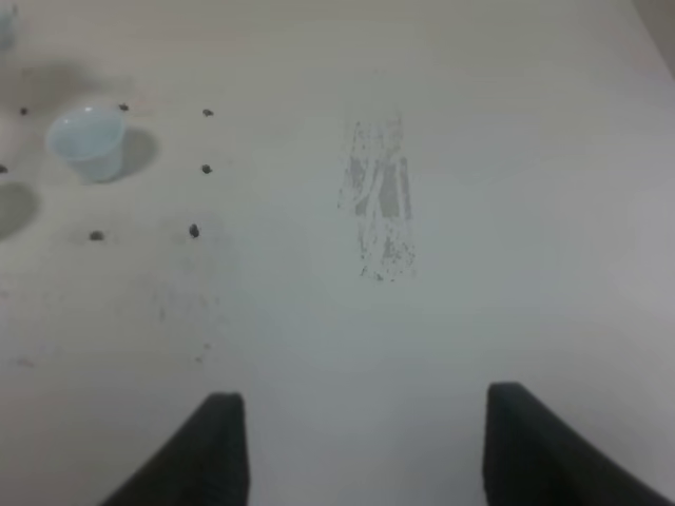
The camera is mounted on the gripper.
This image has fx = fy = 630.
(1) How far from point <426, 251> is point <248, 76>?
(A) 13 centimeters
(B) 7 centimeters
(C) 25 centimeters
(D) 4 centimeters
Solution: C
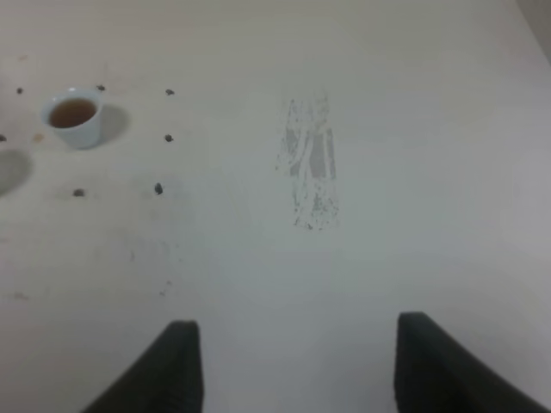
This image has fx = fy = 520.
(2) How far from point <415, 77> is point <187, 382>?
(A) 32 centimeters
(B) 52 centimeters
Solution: B
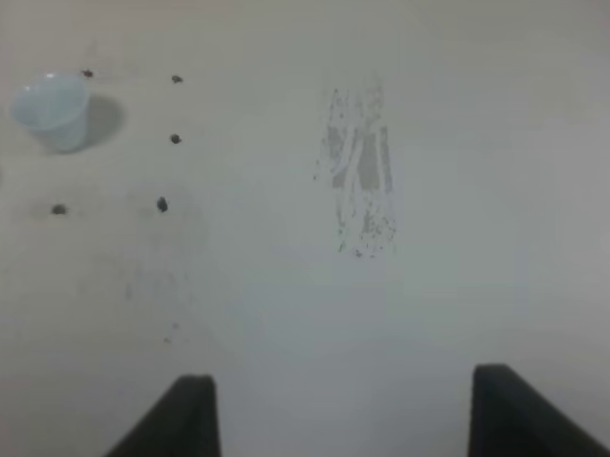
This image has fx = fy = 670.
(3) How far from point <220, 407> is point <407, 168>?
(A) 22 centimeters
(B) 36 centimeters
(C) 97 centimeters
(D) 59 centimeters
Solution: A
